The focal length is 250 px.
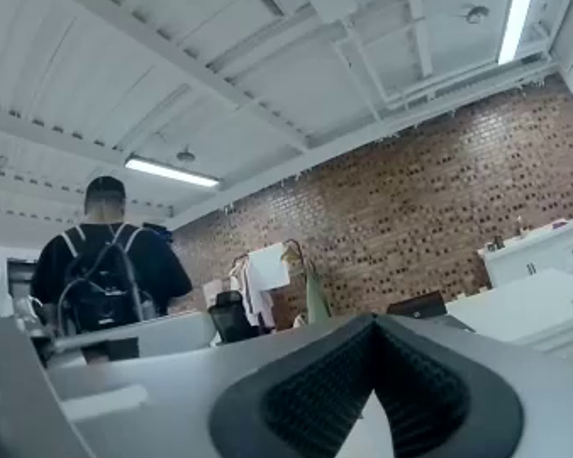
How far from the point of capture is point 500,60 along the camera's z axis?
149.2 cm

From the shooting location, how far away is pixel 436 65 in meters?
2.13

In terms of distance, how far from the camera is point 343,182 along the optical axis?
3118mm

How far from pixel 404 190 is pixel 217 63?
230.5cm

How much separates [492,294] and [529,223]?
1906 mm

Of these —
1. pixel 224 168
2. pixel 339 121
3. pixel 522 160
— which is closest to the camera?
pixel 522 160

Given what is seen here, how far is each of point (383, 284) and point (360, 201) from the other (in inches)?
40.38

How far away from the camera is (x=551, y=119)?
1633 millimetres

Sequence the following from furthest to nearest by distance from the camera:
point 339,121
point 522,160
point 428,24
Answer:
point 339,121 > point 522,160 > point 428,24

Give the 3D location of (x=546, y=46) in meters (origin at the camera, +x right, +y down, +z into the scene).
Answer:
(2.640, -1.949, 1.342)

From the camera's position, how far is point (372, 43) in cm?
163.0

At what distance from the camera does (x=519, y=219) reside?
6.245 ft

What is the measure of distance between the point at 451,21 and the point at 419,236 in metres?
2.28

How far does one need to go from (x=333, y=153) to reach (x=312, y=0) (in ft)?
6.84

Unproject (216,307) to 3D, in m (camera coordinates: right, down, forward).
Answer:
(-0.832, 0.907, 3.102)

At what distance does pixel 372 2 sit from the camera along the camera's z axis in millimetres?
1468

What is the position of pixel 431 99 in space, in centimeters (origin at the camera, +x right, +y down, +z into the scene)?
(165.5, -155.5, 245.1)

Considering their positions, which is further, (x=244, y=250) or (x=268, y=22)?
(x=244, y=250)

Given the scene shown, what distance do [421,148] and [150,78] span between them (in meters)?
2.87

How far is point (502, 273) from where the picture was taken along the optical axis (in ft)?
5.54

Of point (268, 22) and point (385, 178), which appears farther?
point (385, 178)

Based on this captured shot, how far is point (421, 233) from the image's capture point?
2541 millimetres

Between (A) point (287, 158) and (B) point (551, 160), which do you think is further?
(A) point (287, 158)
